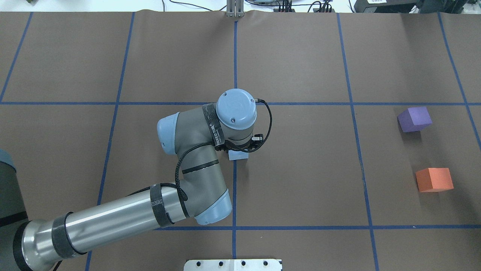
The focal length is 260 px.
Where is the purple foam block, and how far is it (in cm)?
(416, 119), 82.0 cm
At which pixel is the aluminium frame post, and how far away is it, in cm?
(235, 8), 99.1 cm
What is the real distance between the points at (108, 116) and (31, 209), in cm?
34.3
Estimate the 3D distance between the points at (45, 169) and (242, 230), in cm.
63.3
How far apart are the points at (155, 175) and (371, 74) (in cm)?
81.9
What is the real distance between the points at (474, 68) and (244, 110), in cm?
98.7
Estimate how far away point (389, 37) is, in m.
1.00
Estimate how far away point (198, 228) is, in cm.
75.7
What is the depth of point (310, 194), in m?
0.79
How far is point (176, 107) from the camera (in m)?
0.89
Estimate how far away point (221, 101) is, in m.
0.49
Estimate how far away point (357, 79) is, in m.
0.94
